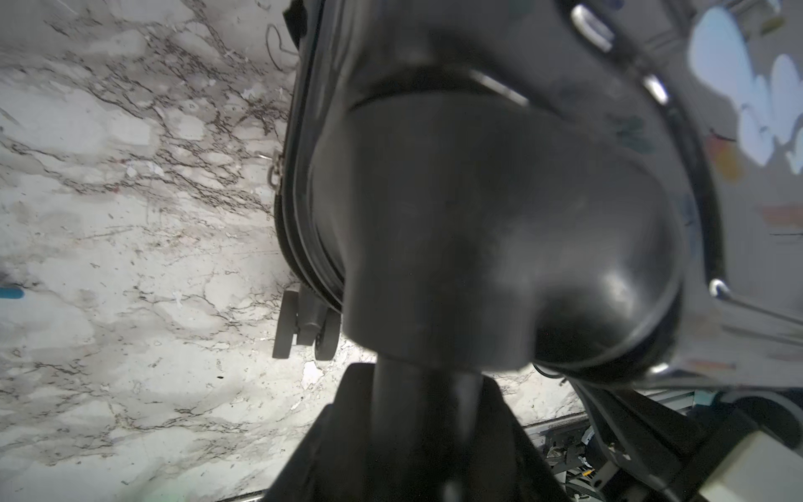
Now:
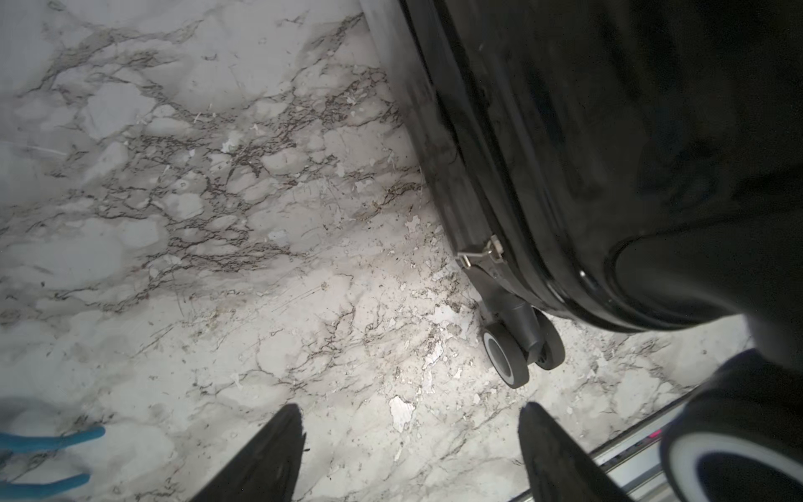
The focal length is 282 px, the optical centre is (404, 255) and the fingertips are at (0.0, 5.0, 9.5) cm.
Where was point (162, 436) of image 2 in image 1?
[85, 320]
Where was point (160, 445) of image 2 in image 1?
[79, 327]
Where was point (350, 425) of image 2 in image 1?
[265, 370]
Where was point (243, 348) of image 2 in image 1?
[194, 274]
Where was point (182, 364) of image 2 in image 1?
[129, 265]
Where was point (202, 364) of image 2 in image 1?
[149, 272]
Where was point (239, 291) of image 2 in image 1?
[210, 224]
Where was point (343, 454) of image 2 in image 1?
[251, 390]
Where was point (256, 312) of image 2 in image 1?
[219, 248]
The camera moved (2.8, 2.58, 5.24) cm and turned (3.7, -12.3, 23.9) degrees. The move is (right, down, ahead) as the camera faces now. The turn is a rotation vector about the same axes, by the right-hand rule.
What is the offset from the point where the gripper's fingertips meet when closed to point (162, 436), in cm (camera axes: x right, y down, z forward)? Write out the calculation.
Match in image 1: (85, 320)
Lens distortion: small
Corrected for the turn = (85, 320) rotated by (-3.7, 12.3, -23.9) degrees = (236, 422)
Parallax in x = 236 - 162 = 74 px
Pixels from centre = 236 - 404 = -168 px
Depth = (focal length × move right - pixels from centre × move ahead) / parallax = (282 × 2.8 - (-168) × 5.24) / 74 = (789.6 - (-880.32)) / 74 = 1669.92 / 74 = 22.6 cm
Right of the camera ≈ -19.5 cm
Down from the camera ≈ 13.6 cm
From the fingertips = (right, down, depth) - fingertips = (-19.5, 13.6, 22.6) - (0.0, 5.0, 9.5) = (-19.5, 8.6, 13.1) cm
Between the fingers? no
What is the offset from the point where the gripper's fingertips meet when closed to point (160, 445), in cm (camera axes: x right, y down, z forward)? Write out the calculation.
Match in image 1: (79, 327)
Lens distortion: small
Corrected for the turn = (79, 327) rotated by (-3.7, 12.3, -23.9) degrees = (234, 429)
Parallax in x = 234 - 160 = 74 px
Pixels from centre = 234 - 404 = -170 px
Depth = (focal length × move right - pixels from centre × move ahead) / parallax = (282 × 2.8 - (-170) × 5.24) / 74 = (789.6 - (-890.8)) / 74 = 1680.4 / 74 = 22.7 cm
Right of the camera ≈ -19.8 cm
Down from the camera ≈ 14.4 cm
From the fingertips = (right, down, depth) - fingertips = (-19.8, 14.4, 22.7) - (0.0, 5.0, 9.5) = (-19.8, 9.4, 13.2) cm
Between the fingers? no
